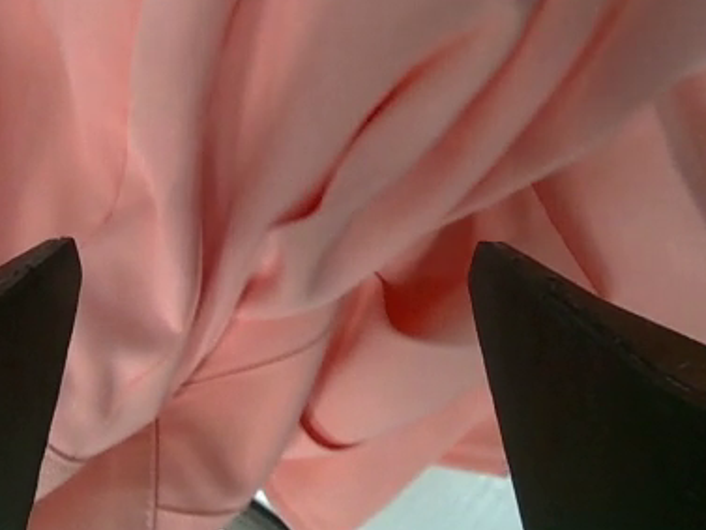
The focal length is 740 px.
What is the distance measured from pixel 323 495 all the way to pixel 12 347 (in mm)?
172

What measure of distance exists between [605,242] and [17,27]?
0.19 m

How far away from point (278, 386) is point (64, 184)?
0.290 ft

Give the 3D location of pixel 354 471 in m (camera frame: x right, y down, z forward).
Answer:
(0.000, 0.070, 0.257)

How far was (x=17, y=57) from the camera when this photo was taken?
0.713ft

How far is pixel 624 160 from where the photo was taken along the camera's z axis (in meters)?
0.21

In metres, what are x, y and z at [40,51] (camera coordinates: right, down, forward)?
(-0.096, -0.066, 0.216)

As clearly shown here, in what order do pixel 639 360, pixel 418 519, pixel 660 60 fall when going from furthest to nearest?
pixel 418 519 > pixel 660 60 > pixel 639 360

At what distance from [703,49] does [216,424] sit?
16.4cm

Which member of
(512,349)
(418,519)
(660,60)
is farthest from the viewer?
(418,519)

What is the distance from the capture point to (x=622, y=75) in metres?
0.19

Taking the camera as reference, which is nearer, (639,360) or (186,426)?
(639,360)

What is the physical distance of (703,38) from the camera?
0.18 metres

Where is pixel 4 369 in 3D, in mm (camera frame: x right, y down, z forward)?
(-52, 16, 106)

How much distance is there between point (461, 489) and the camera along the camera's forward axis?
27.8 centimetres

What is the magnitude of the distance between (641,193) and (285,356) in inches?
4.24

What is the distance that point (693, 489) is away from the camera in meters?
0.08

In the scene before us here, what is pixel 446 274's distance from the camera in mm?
225

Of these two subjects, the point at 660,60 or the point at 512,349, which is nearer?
the point at 512,349

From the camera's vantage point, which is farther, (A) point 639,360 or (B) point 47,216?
(B) point 47,216

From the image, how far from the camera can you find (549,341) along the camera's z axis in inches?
4.51

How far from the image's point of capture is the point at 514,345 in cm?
12.9

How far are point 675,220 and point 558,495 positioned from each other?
11.9cm
